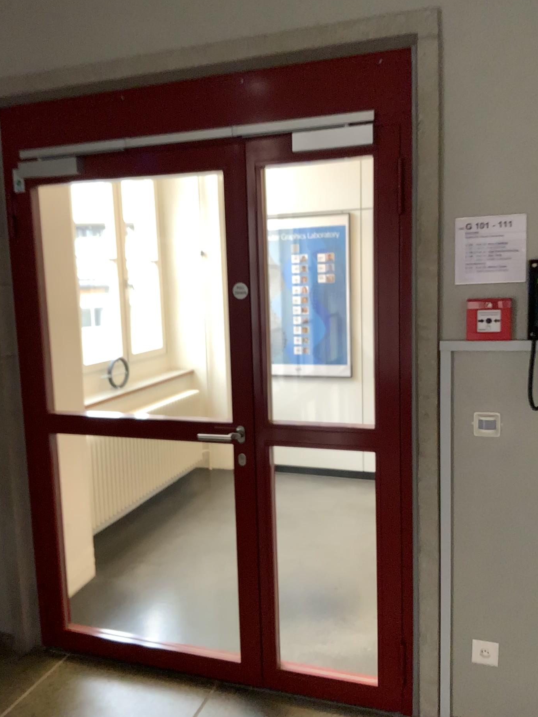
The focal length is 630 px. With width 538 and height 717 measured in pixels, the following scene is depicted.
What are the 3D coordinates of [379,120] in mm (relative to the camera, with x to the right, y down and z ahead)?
(374, -803, 2127)

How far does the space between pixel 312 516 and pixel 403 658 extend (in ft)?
6.63

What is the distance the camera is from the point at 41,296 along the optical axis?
2.69m

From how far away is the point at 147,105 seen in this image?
2411 mm

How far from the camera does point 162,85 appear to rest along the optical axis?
2.37 meters

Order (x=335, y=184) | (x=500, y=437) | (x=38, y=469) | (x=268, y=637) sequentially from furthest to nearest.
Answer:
1. (x=335, y=184)
2. (x=38, y=469)
3. (x=268, y=637)
4. (x=500, y=437)

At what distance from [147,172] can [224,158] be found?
12.5 inches

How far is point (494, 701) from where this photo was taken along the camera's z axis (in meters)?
2.22

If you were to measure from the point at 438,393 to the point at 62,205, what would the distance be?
2.13 meters

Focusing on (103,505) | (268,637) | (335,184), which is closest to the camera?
(268,637)

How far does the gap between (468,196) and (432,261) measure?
0.76ft

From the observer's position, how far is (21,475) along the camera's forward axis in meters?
2.80

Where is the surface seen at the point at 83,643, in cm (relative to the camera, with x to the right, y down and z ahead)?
(-83, 126, 281)

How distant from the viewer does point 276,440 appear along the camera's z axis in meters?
2.44

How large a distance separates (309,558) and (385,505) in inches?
61.4

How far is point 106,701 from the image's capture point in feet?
8.15

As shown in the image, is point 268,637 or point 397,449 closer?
point 397,449

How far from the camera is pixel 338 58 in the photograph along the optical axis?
84.1 inches

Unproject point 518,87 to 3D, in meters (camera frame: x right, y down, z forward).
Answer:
(0.77, -0.83, 1.94)

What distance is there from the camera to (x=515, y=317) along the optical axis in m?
2.02

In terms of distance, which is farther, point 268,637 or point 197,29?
point 268,637

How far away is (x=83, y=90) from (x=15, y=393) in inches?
50.8

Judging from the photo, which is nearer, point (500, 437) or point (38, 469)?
point (500, 437)
